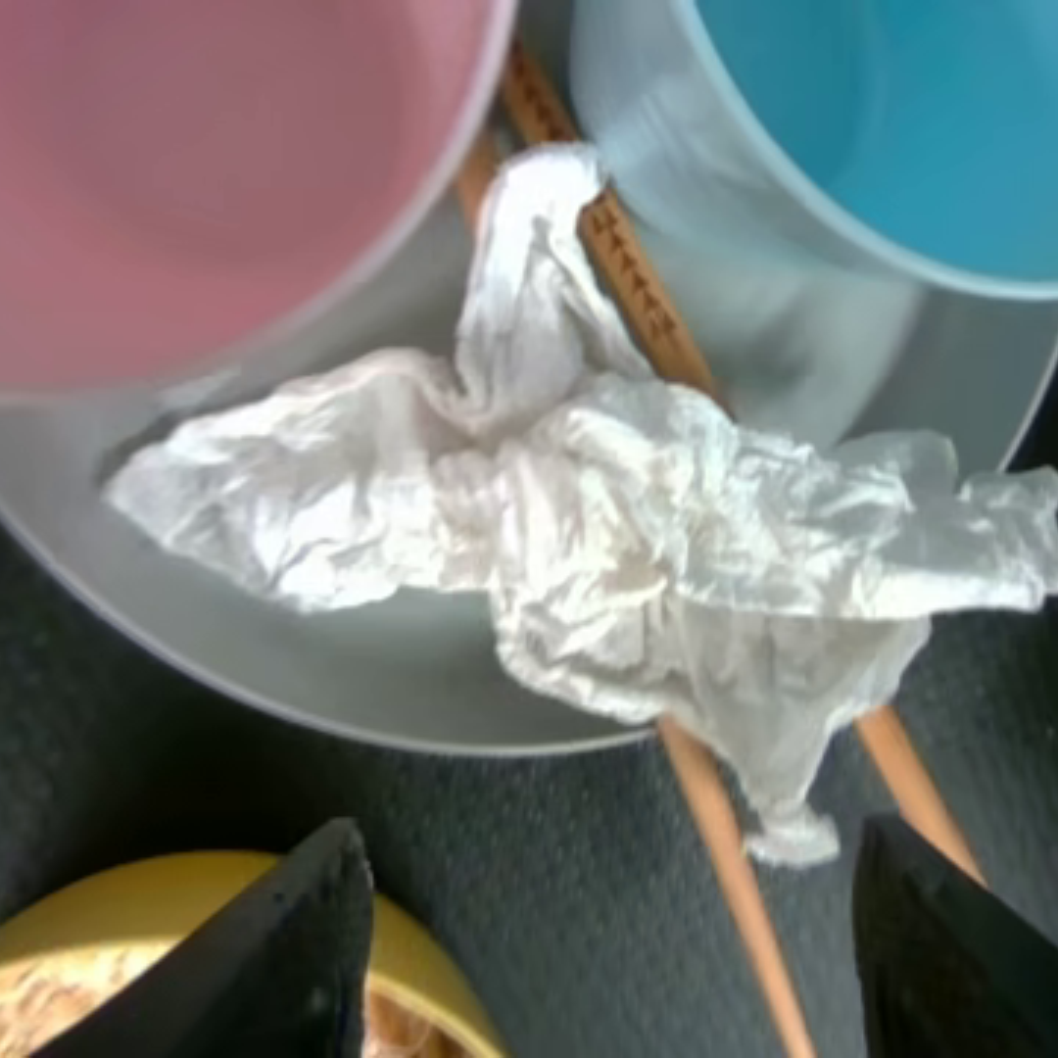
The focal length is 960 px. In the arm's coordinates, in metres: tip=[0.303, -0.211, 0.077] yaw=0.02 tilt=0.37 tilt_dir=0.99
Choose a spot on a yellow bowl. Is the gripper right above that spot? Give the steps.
Yellow bowl: at (142, 900)
Going straight down, the gripper lands at: (537, 688)
Offset right in the picture ≈ -0.060 m
Offset up in the picture ≈ -0.029 m
Picture right, in the arm's axes = (cos(yaw), sin(yaw)) = (cos(0.02), sin(0.02)) = (1.000, 0.020)
Picture up, in the arm's axes = (-sin(yaw), cos(yaw)) = (-0.020, 1.000)
Move = offset right × picture right + offset up × picture up = -0.060 × (1.000, 0.020) + (-0.029) × (-0.020, 1.000) = (-0.059, -0.030) m
Goal = tip + move = (0.303, -0.211) + (-0.059, -0.030) = (0.244, -0.241) m
Distance to move = √((-0.059)² + (-0.030)²) = 0.066 m
Lined up (within 0.02 m)? 0.066 ≥ 0.02, so no
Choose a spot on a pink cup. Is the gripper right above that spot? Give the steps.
Pink cup: at (24, 195)
Going straight down, the gripper lands at: (537, 688)
Offset right in the picture ≈ -0.073 m
Offset up in the picture ≈ 0.073 m
Picture right, in the arm's axes = (cos(yaw), sin(yaw)) = (cos(0.02), sin(0.02)) = (1.000, 0.020)
Picture up, in the arm's axes = (-sin(yaw), cos(yaw)) = (-0.020, 1.000)
Move = offset right × picture right + offset up × picture up = -0.073 × (1.000, 0.020) + 0.073 × (-0.020, 1.000) = (-0.074, 0.072) m
Goal = tip + move = (0.303, -0.211) + (-0.074, 0.072) = (0.229, -0.139) m
Distance to move = √((-0.074)² + 0.072²) = 0.103 m
Lined up (within 0.02 m)? 0.103 ≥ 0.02, so no
